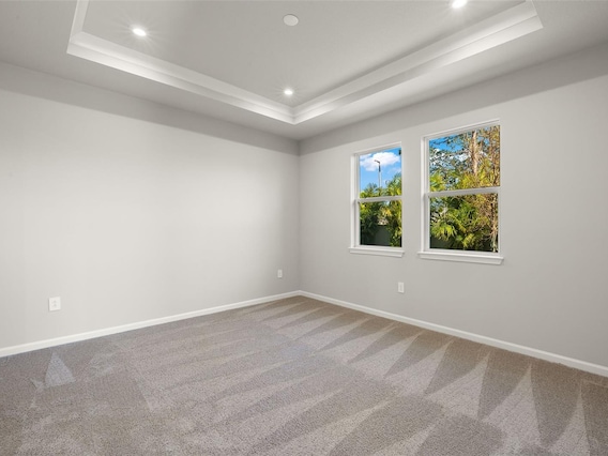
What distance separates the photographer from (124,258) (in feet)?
11.3

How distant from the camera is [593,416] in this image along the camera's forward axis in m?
1.79

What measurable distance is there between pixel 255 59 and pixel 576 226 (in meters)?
3.13

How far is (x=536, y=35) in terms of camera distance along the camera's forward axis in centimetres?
220

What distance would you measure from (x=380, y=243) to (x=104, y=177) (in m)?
3.27

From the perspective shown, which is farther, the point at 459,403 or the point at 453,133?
the point at 453,133

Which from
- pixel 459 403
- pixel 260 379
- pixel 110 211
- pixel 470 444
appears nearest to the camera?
pixel 470 444

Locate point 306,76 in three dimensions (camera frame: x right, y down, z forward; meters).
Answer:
(0.03, -1.59, 3.25)

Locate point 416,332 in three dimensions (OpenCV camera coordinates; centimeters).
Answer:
(122, 112, 327)

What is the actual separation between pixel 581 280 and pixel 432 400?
159cm

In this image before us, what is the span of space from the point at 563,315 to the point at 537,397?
851 mm

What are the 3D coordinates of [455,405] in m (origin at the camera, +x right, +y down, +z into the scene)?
(0.98, 1.14, 1.95)

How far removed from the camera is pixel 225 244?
423 cm

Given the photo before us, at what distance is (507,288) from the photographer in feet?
9.12

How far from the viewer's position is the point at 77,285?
3155mm

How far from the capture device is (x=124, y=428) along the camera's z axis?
5.89 feet

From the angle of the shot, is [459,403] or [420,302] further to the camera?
[420,302]

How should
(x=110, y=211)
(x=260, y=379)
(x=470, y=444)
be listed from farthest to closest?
(x=110, y=211) > (x=260, y=379) > (x=470, y=444)

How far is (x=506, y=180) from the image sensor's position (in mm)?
2798

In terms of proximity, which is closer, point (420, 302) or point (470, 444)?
point (470, 444)

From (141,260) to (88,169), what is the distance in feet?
3.53

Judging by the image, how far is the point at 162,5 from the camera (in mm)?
2247

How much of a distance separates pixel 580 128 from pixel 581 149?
0.16 m
